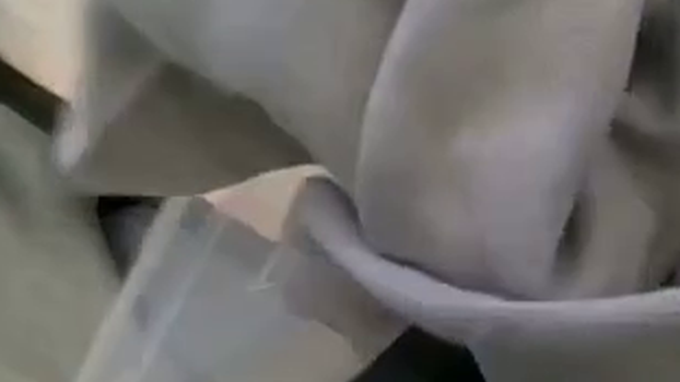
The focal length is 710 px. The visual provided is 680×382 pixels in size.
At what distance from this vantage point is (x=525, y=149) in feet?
0.27

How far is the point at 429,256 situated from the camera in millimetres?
85

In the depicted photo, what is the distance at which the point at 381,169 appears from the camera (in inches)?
3.37

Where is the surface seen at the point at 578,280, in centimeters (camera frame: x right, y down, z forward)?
(2.8, 1.1, 8.0)

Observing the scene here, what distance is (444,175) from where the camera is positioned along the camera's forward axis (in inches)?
3.33

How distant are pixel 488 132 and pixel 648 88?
26mm

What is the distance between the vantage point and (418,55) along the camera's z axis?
8.3cm

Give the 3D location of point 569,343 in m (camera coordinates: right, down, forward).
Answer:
(0.023, 0.015, 0.067)

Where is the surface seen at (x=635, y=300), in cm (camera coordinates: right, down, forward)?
(2.9, 1.1, 6.5)

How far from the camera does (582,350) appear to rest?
0.07m

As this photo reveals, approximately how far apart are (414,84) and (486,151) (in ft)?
0.04

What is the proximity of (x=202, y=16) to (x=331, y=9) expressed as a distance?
0.02 metres

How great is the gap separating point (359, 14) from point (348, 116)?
14 mm

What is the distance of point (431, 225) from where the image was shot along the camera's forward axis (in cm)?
8.4

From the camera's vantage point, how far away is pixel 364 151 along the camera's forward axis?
8.7 cm

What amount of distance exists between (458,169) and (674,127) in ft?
0.09

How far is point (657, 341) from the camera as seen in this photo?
0.06 metres
